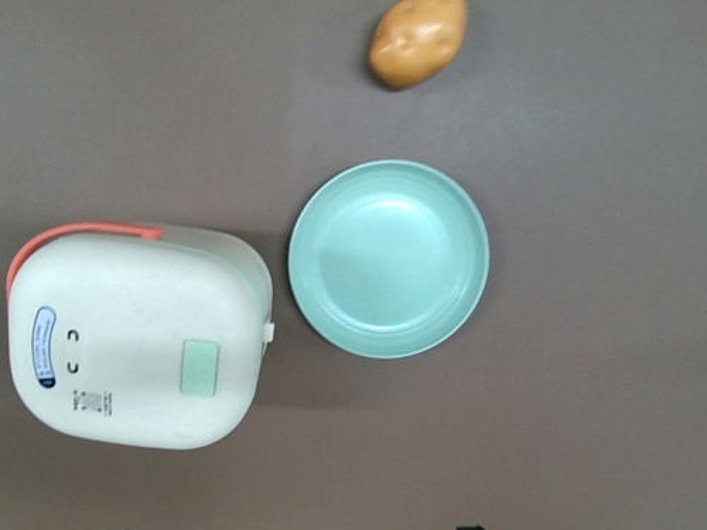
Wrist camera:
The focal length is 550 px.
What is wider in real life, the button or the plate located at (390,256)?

the plate

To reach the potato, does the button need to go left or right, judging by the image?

right

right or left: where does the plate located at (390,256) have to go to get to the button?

left

